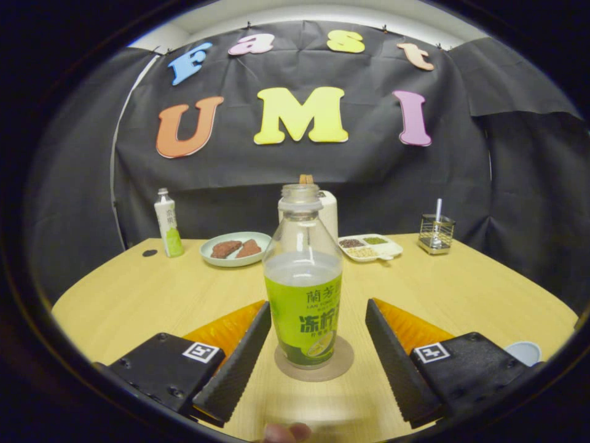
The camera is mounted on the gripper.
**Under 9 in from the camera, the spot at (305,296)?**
yes

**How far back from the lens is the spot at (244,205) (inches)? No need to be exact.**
26 in

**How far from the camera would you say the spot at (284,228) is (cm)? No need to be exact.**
14 cm

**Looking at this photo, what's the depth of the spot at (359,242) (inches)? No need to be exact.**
21 in

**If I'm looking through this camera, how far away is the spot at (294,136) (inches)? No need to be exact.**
25 in

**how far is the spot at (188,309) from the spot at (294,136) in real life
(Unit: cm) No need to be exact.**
65 cm

